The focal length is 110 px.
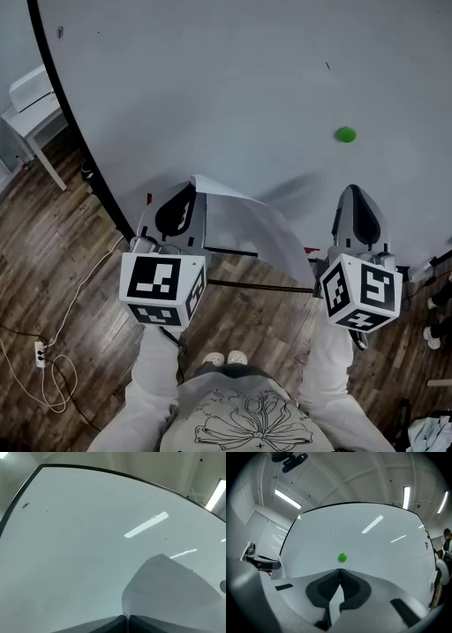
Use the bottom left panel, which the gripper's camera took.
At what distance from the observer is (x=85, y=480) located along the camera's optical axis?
32.6 centimetres

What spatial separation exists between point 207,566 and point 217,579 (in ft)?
0.237

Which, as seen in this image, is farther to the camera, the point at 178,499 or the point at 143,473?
the point at 143,473

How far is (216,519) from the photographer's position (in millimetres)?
464

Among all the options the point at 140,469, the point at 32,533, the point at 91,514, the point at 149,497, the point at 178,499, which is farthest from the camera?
the point at 140,469

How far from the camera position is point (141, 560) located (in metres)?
0.227

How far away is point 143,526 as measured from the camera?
0.280 m

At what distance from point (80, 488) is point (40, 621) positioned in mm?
332

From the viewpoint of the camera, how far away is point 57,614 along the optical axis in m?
0.148

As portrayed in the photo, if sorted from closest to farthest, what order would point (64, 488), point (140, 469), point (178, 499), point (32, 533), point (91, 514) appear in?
point (32, 533) < point (91, 514) < point (64, 488) < point (178, 499) < point (140, 469)

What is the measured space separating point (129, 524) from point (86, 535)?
0.110 metres

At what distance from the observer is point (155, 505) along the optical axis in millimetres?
341

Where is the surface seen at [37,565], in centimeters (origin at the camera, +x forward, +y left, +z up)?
(18.3, 14.5, -3.8)

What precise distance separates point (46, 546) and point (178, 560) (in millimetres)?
312

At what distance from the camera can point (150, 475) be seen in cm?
249.1

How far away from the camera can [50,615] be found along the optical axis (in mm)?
145

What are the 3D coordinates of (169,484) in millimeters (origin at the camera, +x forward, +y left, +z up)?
(2574, -1462, 1642)

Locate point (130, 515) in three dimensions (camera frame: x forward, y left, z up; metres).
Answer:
(0.288, -0.046, 0.074)

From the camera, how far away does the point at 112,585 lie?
0.622ft

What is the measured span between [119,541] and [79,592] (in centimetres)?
13.4

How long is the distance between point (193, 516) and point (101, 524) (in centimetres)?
39.2

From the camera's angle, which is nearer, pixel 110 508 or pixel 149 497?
pixel 110 508

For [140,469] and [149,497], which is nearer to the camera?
[149,497]
